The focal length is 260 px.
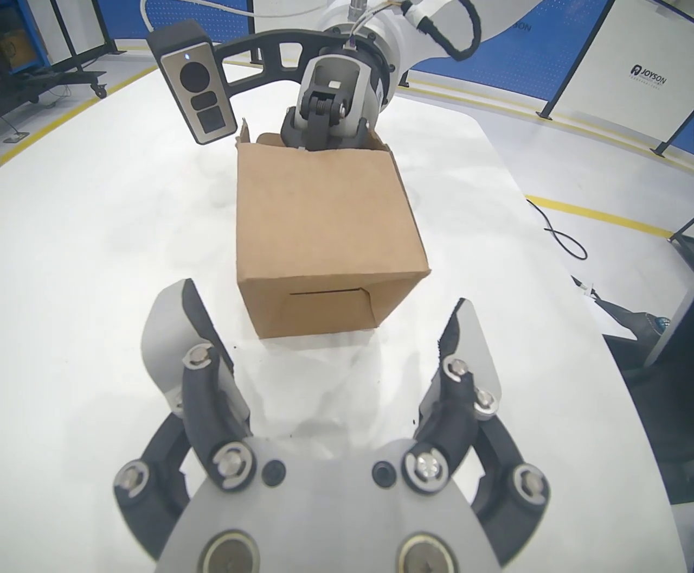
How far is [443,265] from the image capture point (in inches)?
9.10

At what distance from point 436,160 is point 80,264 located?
0.406 m

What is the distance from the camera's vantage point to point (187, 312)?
0.086 meters

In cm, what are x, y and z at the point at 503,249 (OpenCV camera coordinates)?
(17.5, -4.3, 25.9)

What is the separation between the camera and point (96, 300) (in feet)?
0.541

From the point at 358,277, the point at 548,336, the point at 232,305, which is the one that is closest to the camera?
the point at 358,277

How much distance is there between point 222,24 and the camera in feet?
7.218

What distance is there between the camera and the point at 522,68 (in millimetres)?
2245

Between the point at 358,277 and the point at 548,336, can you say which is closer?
the point at 358,277

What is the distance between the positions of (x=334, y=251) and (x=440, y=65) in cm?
328.7

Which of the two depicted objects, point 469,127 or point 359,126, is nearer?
point 359,126

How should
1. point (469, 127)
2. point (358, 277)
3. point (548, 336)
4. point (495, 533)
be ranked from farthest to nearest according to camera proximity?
point (469, 127) → point (548, 336) → point (358, 277) → point (495, 533)

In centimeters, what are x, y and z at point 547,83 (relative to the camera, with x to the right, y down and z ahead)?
(209.9, -201.5, 229.3)

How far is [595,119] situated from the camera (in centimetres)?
242.9

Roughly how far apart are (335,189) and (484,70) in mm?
3359

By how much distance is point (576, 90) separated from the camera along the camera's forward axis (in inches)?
89.96

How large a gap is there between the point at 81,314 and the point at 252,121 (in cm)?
31.3

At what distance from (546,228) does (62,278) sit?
1.797 metres

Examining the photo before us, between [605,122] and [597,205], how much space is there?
6.134 ft

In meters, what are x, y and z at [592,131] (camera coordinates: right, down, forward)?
(2.760, -1.690, 2.480)

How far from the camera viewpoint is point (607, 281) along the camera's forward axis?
115.5cm

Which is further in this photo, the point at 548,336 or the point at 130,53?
the point at 130,53

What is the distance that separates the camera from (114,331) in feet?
0.507
